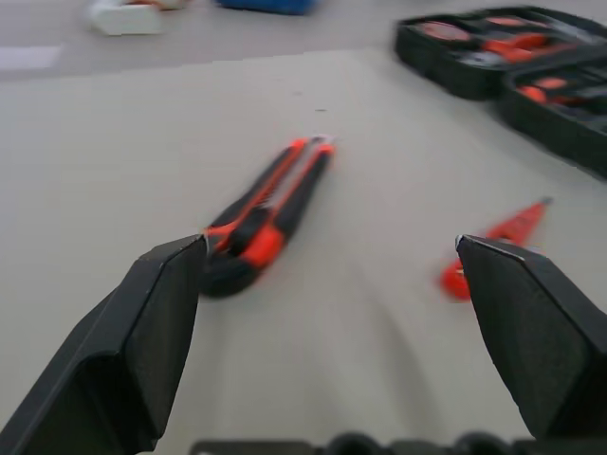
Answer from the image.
Please compute the straight-line distance between pixel x=474, y=22 and pixel x=400, y=63.
[A] 7.8 in
[B] 1.6 in
[C] 0.8 in
[D] 3.6 in
[D] 3.6 in
How far away does pixel x=400, y=63 sit from the point where this was shot?
[A] 13.8 in
[B] 9.1 in
[A] 13.8 in
Which lies at the greater depth: pixel x=437, y=29 or pixel x=574, y=117?
[A] pixel x=574, y=117
[B] pixel x=437, y=29
[B] pixel x=437, y=29
